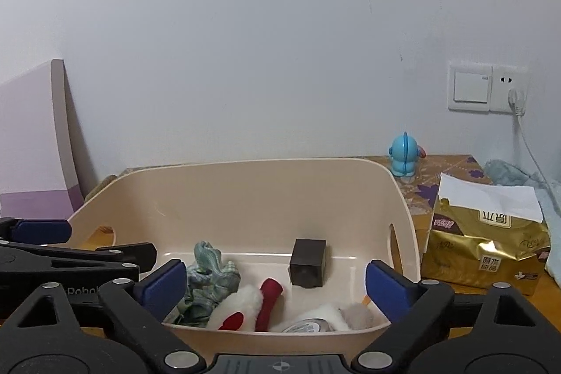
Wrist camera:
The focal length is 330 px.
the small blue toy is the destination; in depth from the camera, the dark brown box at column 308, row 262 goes farther
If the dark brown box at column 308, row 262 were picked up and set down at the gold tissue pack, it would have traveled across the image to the right.
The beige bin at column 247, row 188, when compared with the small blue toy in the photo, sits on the left.
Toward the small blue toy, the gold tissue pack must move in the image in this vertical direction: up.
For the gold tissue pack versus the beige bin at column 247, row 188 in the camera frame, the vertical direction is down.
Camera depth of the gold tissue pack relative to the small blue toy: closer.
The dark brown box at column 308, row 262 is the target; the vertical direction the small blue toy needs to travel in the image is down.
